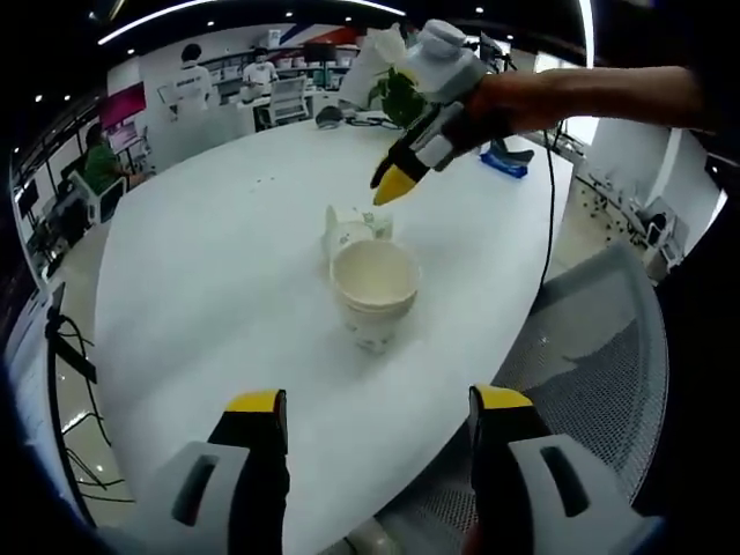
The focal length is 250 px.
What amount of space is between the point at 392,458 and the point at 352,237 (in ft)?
0.803

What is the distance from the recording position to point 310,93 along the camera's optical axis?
2.345 m

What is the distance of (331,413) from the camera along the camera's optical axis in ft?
0.688

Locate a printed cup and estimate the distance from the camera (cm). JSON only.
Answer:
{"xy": [347, 227], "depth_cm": 29.4}

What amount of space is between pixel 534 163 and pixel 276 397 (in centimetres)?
126.8

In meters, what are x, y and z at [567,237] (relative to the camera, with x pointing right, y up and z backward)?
(1.950, 0.400, -1.898)

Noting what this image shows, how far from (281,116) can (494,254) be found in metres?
2.964

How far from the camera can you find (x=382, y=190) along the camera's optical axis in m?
0.236

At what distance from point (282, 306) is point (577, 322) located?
429 mm

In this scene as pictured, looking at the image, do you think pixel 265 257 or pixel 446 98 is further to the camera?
pixel 265 257

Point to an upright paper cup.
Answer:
[374,289]

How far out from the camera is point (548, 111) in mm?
153

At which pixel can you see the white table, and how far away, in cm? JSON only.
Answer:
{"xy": [208, 266], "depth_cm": 32.5}

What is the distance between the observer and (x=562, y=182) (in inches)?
30.70

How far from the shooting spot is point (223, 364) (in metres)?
0.228

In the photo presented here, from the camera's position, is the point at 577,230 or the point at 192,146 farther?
the point at 577,230

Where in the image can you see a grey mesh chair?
(590, 347)

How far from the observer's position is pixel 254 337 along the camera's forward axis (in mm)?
257

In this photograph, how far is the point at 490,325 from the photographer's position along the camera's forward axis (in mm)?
288

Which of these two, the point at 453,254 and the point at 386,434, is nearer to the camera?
the point at 386,434

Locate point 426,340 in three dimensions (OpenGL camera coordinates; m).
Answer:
(0.059, -0.073, -0.271)

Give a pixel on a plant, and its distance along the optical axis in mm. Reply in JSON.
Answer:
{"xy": [399, 95], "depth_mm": 644}
